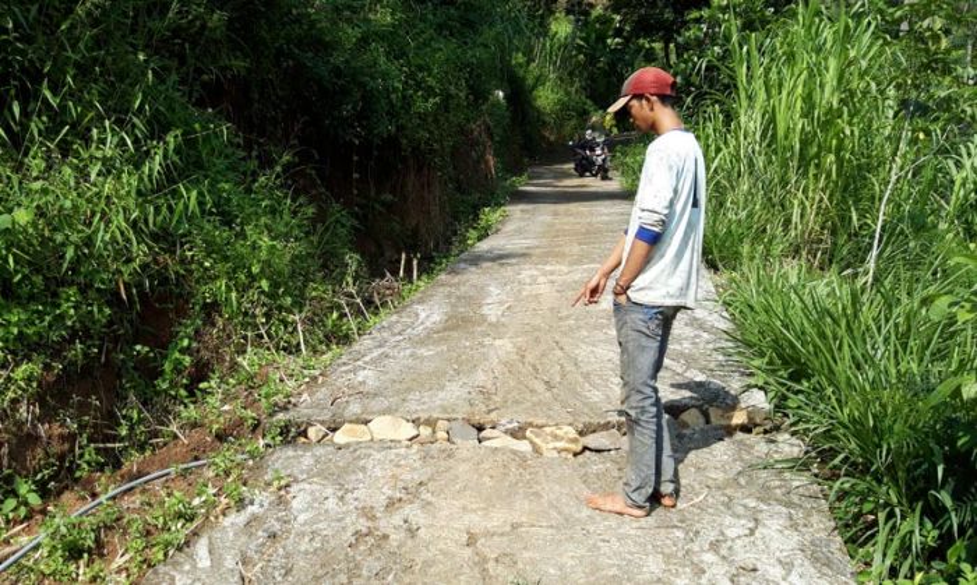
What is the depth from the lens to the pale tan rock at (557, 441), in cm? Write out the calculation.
Opposite edges: (526, 439), (582, 439)
Real size across the line of sight ≈ 24.5 cm
Size in pixels = 582 − 526 = 56 px
Focal length ≈ 820 px
Depth = focal length × real size ÷ size in pixels = 820 × 24.5 ÷ 56 = 358.8 cm
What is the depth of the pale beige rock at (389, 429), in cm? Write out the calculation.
Opposite edges: (367, 427), (418, 429)
Real size across the line of sight ≈ 23.0 cm
Size in pixels = √((418 − 367)² + (429 − 427)²) = 51 px
Depth = focal length × real size ÷ size in pixels = 820 × 23.0 ÷ 51 = 369.8 cm
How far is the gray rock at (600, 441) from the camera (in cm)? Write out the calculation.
Opposite edges: (583, 444), (624, 437)
Real size across the line of sight ≈ 17.9 cm
Size in pixels = √((624 − 583)² + (444 − 437)²) = 42 px
Depth = focal length × real size ÷ size in pixels = 820 × 17.9 ÷ 42 = 349.5 cm
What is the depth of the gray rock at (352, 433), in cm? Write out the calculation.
Opposite edges: (332, 437), (371, 433)
Real size across the line of sight ≈ 17.8 cm
Size in pixels = √((371 − 332)² + (437 − 433)²) = 39 px
Depth = focal length × real size ÷ size in pixels = 820 × 17.8 ÷ 39 = 374.3 cm
